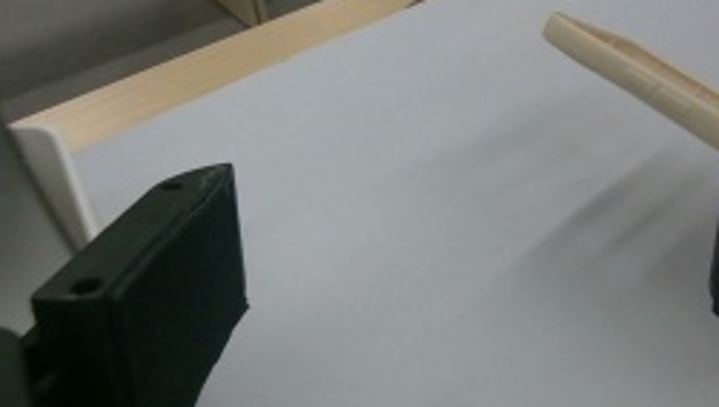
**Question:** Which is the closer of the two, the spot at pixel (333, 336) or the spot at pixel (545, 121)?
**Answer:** the spot at pixel (333, 336)

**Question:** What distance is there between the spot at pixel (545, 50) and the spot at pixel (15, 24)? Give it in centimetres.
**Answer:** about 206.6 cm

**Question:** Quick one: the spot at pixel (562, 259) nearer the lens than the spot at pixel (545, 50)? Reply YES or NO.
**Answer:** YES

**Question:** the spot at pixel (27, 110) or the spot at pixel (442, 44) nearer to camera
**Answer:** the spot at pixel (442, 44)

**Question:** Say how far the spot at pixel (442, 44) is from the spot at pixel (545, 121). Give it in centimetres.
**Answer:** about 11.4 cm

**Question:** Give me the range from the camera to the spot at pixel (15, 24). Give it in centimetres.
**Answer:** about 203.7 cm

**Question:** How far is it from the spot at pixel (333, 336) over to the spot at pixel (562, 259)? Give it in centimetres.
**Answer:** about 11.3 cm

